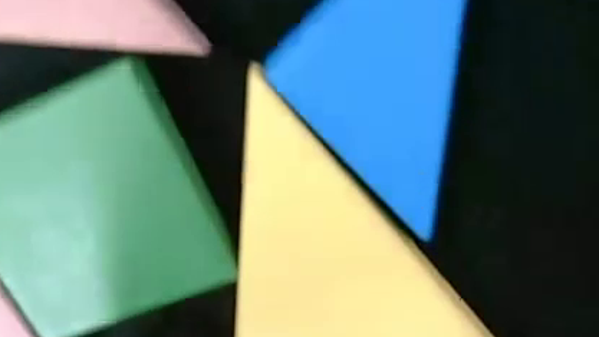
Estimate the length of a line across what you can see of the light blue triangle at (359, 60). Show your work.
Actual span ≈ 2.4 cm
Opposite edges: (275, 48), (456, 75)
Span in the image = √((456 - 275)² + (75 - 48)²) = 183 px
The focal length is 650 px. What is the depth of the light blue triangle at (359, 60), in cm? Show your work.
Distance = focal length × actual span / span in the image = 650 × 2.4 / 183 = 8.5 cm
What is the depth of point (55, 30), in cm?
8.7
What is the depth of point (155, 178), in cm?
9.5
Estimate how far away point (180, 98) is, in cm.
9.5
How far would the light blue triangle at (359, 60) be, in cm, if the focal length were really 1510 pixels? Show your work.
Distance = focal length × actual span / span in the image = 1510 × 2.4 / 183 = 19.8 cm
